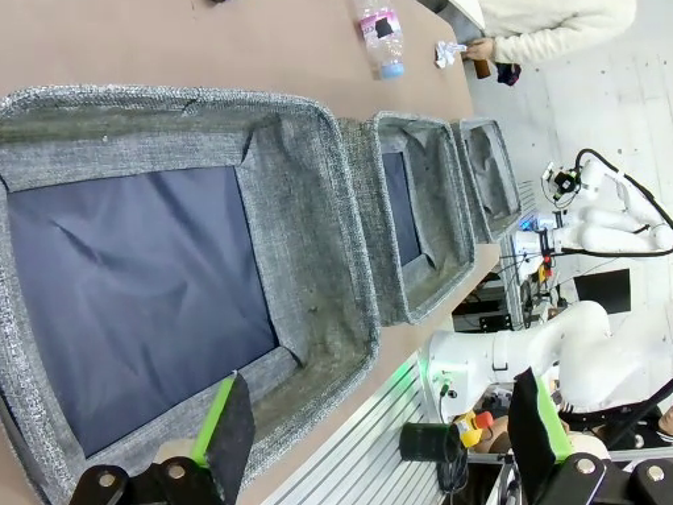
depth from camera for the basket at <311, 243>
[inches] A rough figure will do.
16 in

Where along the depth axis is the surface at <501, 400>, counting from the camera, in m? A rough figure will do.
1.15 m

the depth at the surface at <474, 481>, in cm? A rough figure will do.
120 cm

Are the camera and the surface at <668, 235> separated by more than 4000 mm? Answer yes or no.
no

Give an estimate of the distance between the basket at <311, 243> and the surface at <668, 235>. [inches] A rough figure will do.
72 in

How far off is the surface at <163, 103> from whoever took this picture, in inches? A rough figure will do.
9 in

